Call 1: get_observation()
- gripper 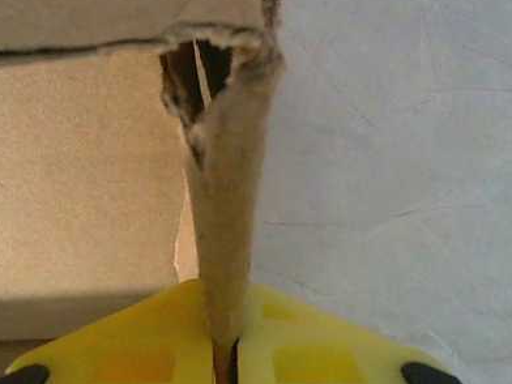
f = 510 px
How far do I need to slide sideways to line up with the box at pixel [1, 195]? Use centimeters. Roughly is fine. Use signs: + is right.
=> -6
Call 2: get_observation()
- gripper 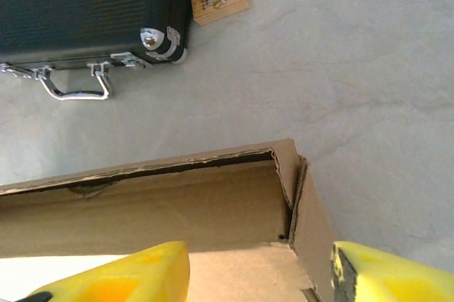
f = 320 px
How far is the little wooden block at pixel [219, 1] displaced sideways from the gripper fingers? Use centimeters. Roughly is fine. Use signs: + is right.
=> -4
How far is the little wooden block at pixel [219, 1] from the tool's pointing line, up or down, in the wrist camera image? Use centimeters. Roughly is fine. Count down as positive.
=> -6
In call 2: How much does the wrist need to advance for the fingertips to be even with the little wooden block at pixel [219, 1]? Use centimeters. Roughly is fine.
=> 29
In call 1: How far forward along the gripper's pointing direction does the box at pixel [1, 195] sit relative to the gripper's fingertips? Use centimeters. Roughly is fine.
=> 5
